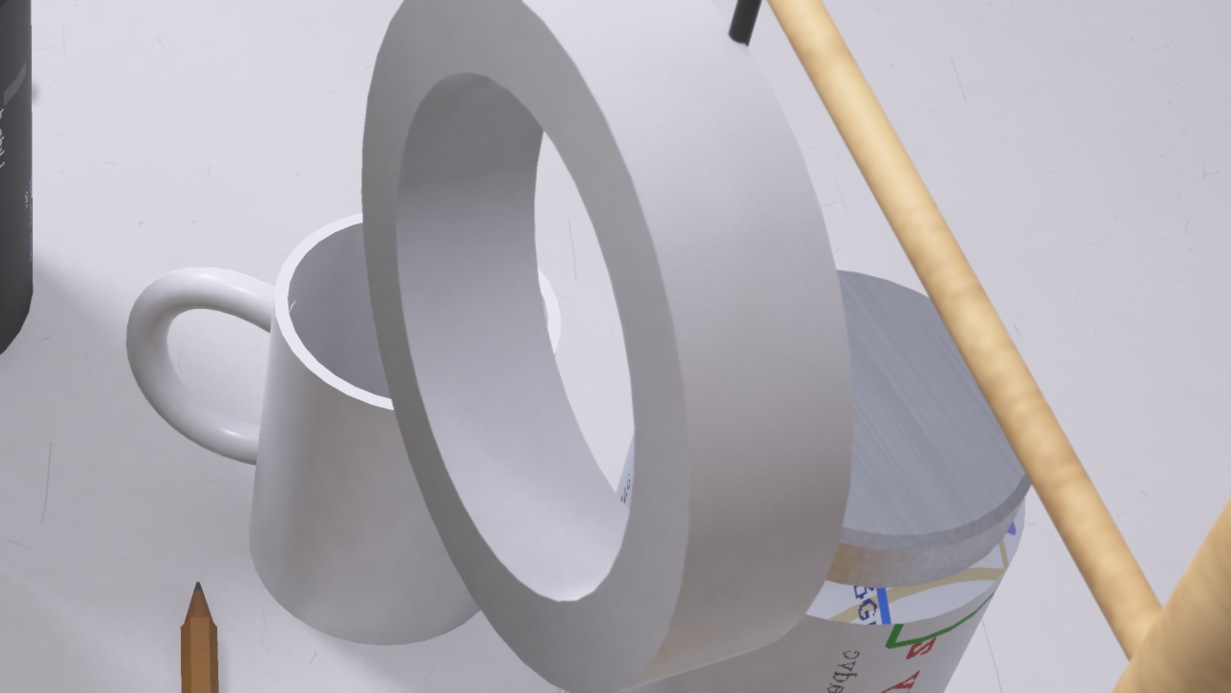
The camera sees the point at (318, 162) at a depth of 0.637 metres.
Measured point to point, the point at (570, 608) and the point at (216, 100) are 0.384 metres apart.
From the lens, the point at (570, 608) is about 0.299 metres away.
